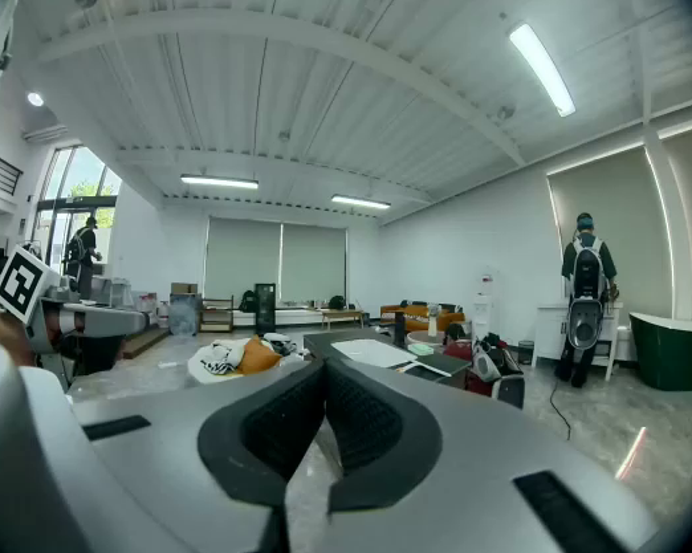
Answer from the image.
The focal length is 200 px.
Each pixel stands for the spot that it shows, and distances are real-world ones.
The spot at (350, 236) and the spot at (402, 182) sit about 88 in from each other.
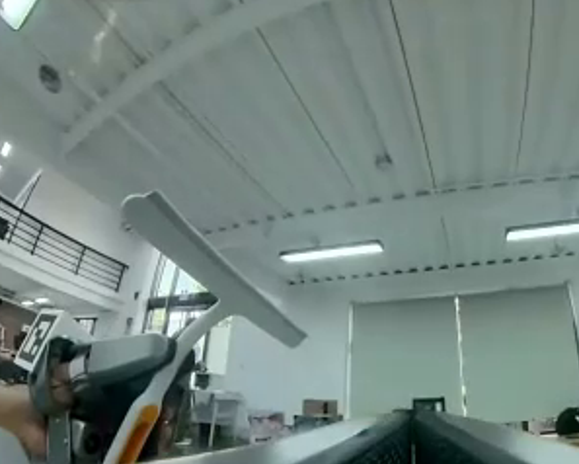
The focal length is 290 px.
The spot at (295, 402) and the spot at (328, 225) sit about 122 in from each other.
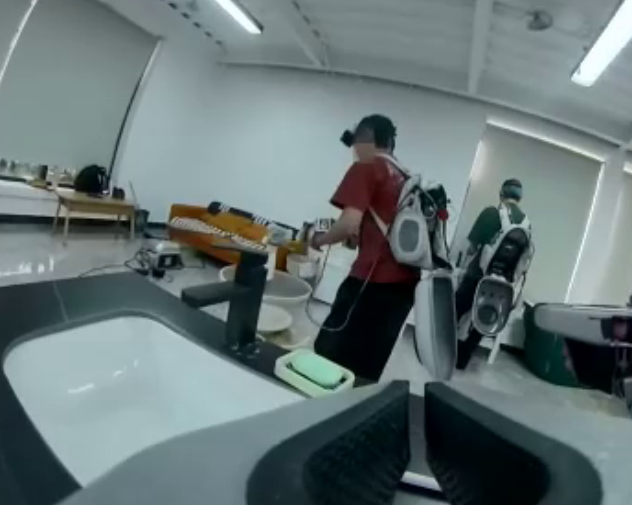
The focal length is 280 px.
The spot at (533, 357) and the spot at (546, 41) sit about 117 in from each other.
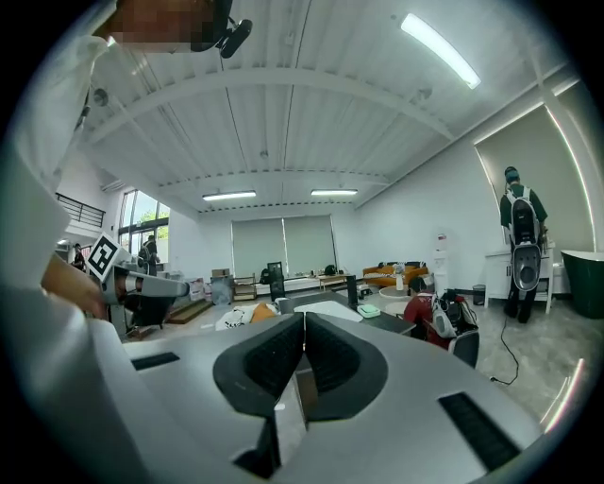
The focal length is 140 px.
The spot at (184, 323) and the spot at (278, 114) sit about 153 in from each other.
